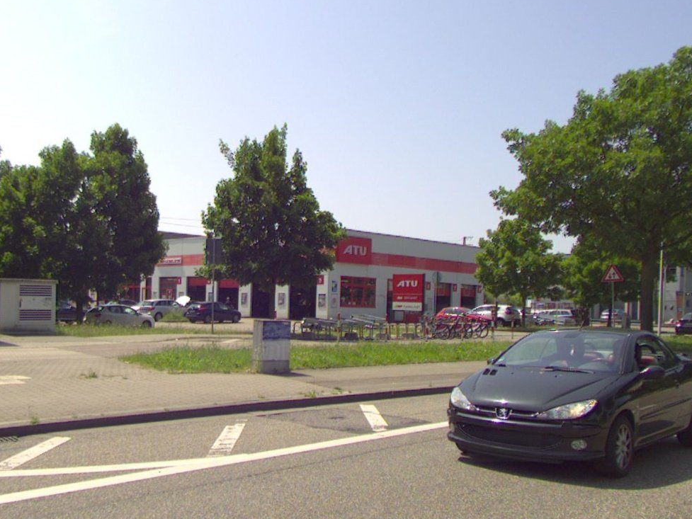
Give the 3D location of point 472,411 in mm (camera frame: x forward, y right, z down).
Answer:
(7407, 1231, 1488)

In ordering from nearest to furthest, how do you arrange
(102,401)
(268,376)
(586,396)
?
(586,396), (102,401), (268,376)

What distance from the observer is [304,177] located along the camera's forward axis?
101ft

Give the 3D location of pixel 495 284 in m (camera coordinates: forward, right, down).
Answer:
(47.65, 9.22, 1.61)

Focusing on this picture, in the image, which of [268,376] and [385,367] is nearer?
[268,376]

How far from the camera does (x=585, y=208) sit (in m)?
30.4

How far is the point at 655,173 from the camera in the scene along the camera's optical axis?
2874 cm

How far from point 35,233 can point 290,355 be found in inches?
702

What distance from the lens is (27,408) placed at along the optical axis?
29.0ft

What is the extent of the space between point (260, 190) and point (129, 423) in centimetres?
2299

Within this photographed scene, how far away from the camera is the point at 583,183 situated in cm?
2668

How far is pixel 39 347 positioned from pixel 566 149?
65.1 ft

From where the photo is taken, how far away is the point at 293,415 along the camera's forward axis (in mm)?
10299

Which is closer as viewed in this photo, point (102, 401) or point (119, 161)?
point (102, 401)

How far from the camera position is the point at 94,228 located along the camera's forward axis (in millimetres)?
28597

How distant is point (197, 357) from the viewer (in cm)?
1484

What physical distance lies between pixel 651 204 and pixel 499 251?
2065cm

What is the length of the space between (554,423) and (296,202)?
21.8 m

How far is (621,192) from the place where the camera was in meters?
28.4

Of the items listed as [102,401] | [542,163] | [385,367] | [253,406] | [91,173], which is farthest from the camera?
[91,173]

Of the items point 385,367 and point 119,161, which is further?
point 119,161

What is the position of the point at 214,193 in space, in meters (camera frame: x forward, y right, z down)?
(29.84, -5.64, -2.73)

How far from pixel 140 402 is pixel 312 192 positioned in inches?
829
